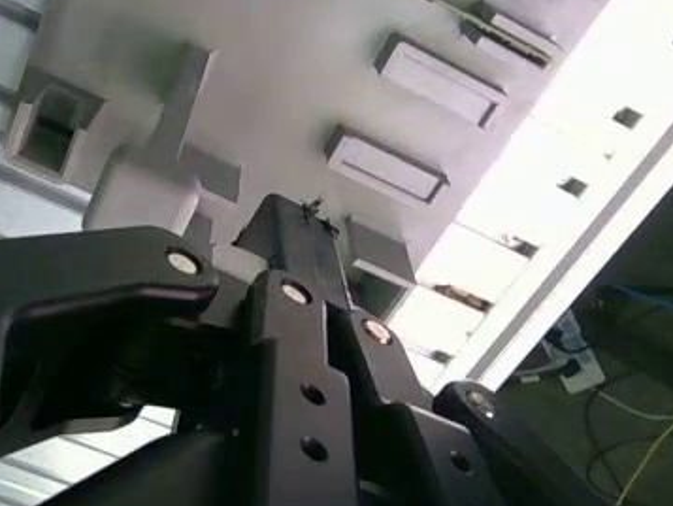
Prompt: how far behind point <513, 8>, depth-wise, is point <545, 250>? Tell me briefly.
Response: 2.9 inches farther.

Prompt: What's the distance to point <459, 489> from the camera position? Tell me briefly.
Response: Somewhere near 3.5 inches.

Prompt: Which is the far one, point <570, 408> or point <59, 391>? Tell me briefly.
Response: My answer is point <570, 408>.

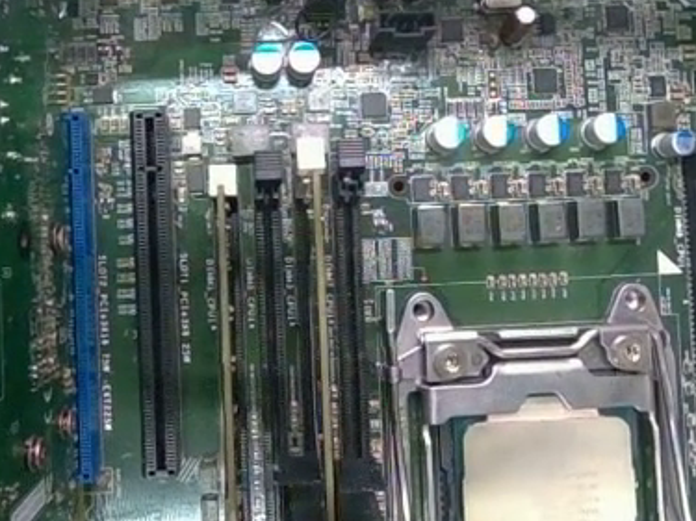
Prompt: What's the distance to point <433, 392> from the camera position? Tell me briefly.
Response: Somewhere near 7.4 inches.

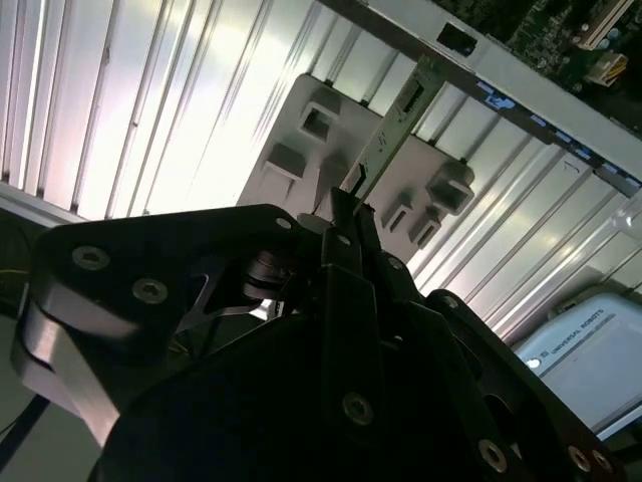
Prompt: What's the distance to point <339, 165> from the camera position? Tell me briefly.
Response: Somewhere near 16.1 inches.

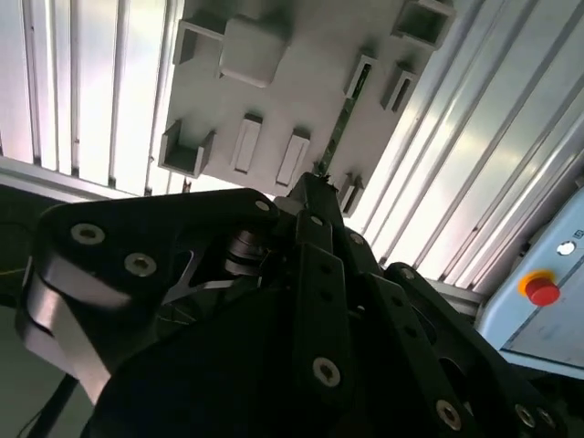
Prompt: What's the distance to point <40, 67> from the camera position? Tell me briefly.
Response: Somewhere near 13.0 inches.

